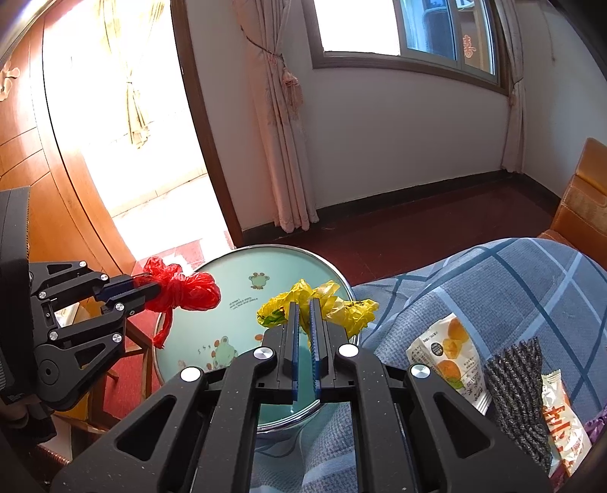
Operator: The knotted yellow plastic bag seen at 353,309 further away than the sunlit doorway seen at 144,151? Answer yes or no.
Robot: no
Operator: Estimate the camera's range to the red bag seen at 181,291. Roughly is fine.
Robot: 8 in
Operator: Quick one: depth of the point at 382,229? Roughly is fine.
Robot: 50 in
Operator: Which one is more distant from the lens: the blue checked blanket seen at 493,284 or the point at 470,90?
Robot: the point at 470,90
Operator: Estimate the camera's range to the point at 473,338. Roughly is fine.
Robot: 6 in
